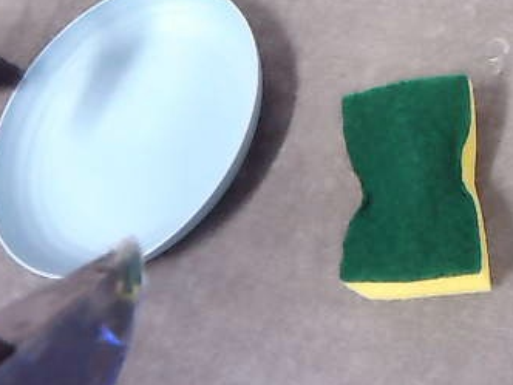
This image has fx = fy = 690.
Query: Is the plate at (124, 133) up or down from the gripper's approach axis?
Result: down
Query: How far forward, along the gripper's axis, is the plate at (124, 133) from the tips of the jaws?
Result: 30.4cm
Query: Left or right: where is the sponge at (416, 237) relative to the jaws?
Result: right
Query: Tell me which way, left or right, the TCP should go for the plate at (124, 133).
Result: left
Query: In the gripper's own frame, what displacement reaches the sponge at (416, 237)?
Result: right by 2.5cm, down by 8.6cm, forward by 15.8cm
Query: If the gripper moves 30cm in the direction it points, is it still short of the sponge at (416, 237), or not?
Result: no
